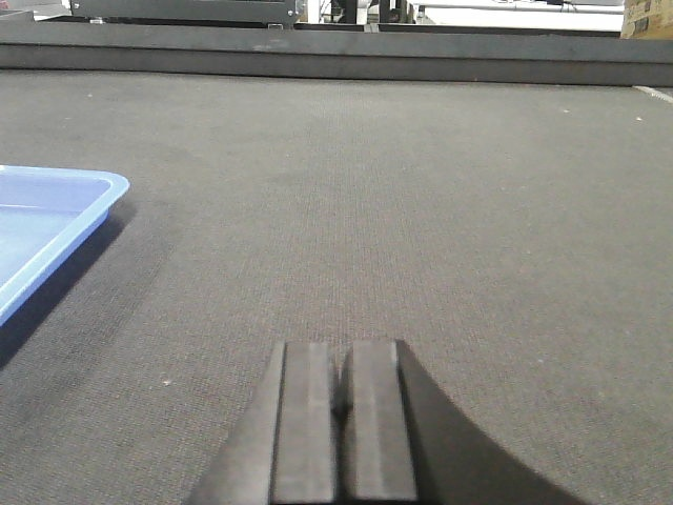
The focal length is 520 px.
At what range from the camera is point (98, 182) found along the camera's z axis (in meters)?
0.438

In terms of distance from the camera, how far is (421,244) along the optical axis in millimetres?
427

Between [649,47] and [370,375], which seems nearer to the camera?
[370,375]

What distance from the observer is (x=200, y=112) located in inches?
29.92

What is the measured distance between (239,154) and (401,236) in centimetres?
25.6

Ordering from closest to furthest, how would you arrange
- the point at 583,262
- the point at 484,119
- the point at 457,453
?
the point at 457,453
the point at 583,262
the point at 484,119

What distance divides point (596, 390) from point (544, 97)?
2.267ft

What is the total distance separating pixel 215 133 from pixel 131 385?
0.444 meters

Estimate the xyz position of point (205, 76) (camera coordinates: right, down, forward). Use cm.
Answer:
(-24.6, -30.1, 98.6)

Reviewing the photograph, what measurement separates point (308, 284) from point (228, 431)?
0.132 meters

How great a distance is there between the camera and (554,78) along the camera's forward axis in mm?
950

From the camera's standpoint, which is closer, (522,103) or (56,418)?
(56,418)

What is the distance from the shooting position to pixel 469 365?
0.302m

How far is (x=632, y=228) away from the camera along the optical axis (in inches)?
17.83

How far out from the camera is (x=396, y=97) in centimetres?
85.4

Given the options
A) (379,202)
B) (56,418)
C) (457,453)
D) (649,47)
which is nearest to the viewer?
(457,453)

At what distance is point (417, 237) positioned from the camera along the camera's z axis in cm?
44.0

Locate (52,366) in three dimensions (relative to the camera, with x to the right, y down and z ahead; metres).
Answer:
(-0.161, 0.075, 0.297)

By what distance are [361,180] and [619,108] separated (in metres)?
0.490

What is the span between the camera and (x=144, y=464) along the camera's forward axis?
9.30 inches

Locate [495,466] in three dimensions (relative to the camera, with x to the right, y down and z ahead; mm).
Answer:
(22, 32, 71)

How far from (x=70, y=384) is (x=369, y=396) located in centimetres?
25.0

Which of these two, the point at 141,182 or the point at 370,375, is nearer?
the point at 370,375
